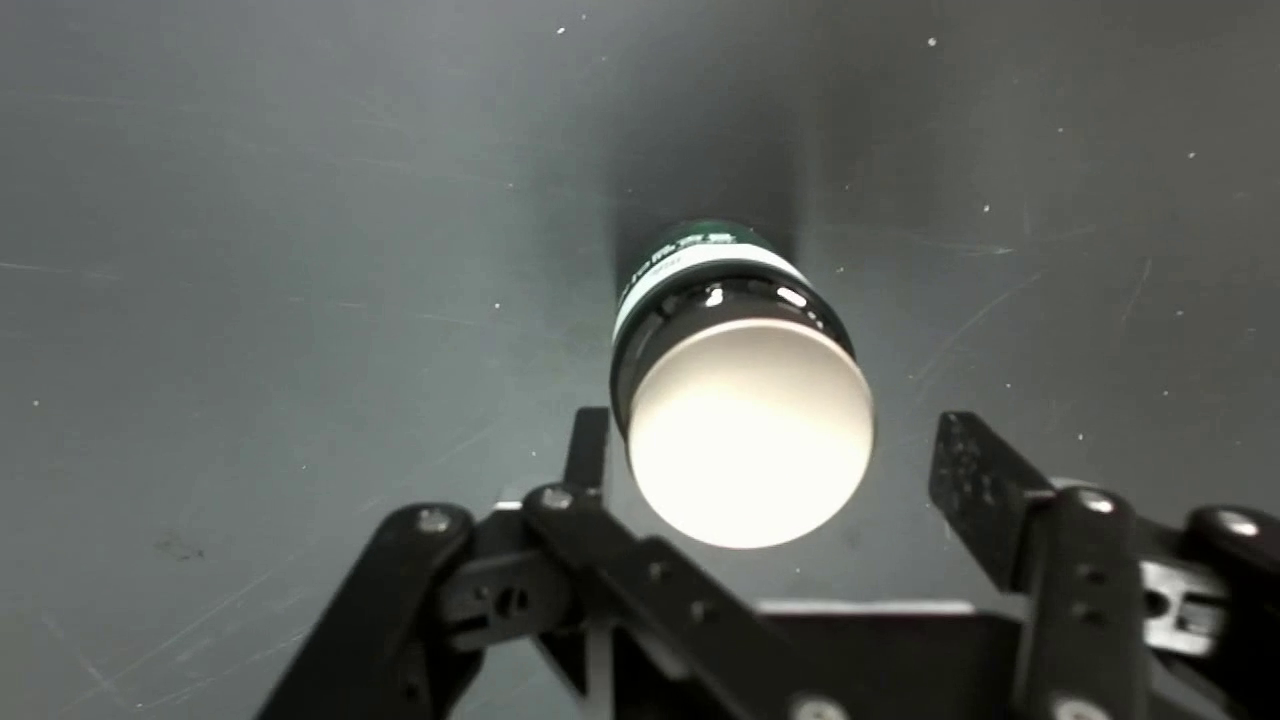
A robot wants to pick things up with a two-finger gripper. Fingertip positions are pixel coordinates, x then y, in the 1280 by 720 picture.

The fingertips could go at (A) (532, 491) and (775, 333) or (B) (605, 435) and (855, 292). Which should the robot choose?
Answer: B

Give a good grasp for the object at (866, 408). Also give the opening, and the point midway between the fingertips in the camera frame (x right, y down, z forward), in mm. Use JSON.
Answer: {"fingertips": [[579, 426], [887, 325]], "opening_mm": 81, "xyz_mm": [22, 3, 185]}

